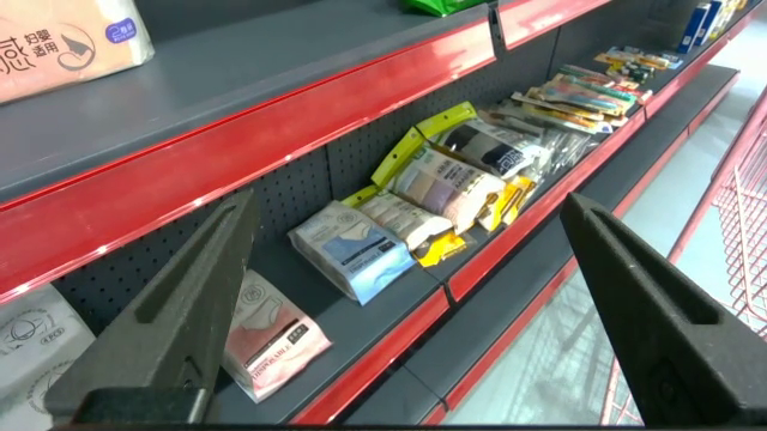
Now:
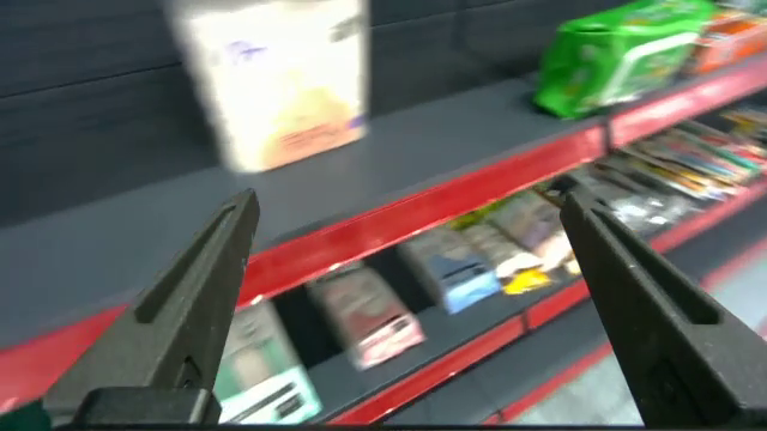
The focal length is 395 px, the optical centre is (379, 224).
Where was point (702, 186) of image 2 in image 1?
[593, 121]
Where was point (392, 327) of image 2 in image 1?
[289, 337]
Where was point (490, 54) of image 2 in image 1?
out of view
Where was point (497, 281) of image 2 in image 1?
[410, 255]
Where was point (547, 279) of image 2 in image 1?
[462, 242]
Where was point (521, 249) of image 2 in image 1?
[430, 214]
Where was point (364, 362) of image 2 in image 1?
[259, 390]
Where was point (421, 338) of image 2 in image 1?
[326, 344]
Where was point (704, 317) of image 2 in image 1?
on the gripper
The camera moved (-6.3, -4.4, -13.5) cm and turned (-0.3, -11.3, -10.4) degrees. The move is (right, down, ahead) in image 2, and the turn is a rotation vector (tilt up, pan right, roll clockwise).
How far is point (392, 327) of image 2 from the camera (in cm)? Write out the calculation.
Match in image 1: (289, 337)
Lens distortion: small
Corrected for the turn = (289, 337) rotated by (0.3, 11.3, 10.4) degrees = (350, 321)
Shift in x = 350 - 392 = -42 px
Pixels from centre = 350 - 379 = -29 px
Depth = (focal length × move right - pixels from centre × move ahead) / shift = (395 × (-6.3) - (-29) × (-13.5)) / (-42) = (-2488.5 - 391.5) / (-42) = -2880 / (-42) = 68.6 cm
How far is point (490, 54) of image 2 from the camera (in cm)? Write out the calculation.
Match in image 1: out of view, so can't triangulate
Estimated depth ≈ 62.6 cm
